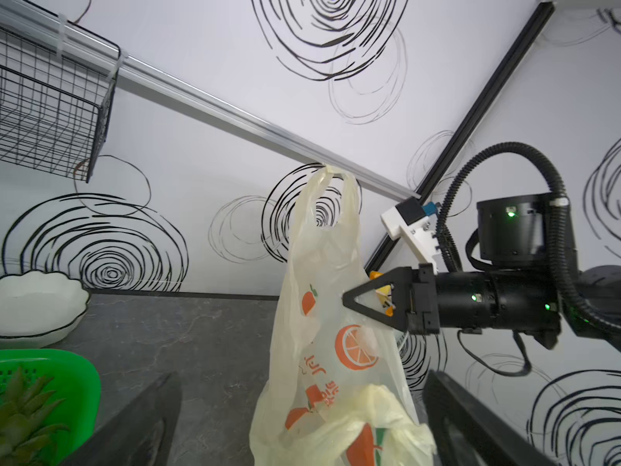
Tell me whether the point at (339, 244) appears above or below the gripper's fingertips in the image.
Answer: The point at (339, 244) appears above the gripper's fingertips in the image.
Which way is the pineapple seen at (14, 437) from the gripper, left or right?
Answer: Left, no doubt.
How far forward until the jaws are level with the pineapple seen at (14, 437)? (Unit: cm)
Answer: Around 8.7 cm forward.
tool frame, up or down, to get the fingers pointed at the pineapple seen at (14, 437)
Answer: Move the gripper down.
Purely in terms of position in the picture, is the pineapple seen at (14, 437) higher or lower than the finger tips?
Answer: The pineapple seen at (14, 437) is lower in the picture.
